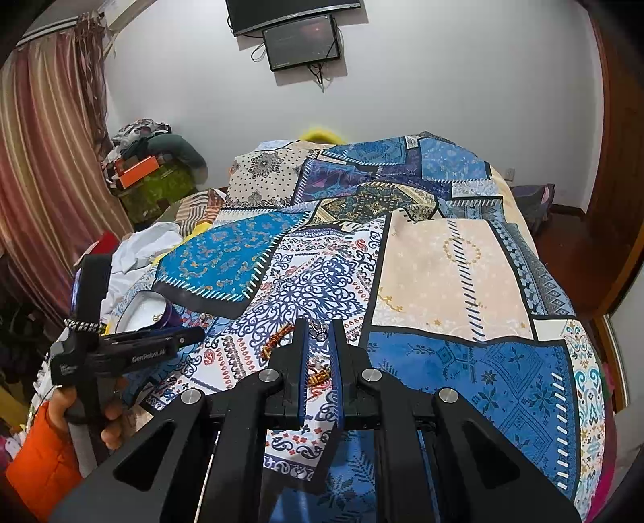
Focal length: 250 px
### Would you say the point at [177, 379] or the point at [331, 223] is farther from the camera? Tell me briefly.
The point at [331, 223], by depth.

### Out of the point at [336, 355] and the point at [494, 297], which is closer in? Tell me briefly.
The closer one is the point at [336, 355].

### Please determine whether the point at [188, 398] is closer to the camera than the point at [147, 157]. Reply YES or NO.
YES.

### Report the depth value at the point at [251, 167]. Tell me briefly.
About 66.2 centimetres.

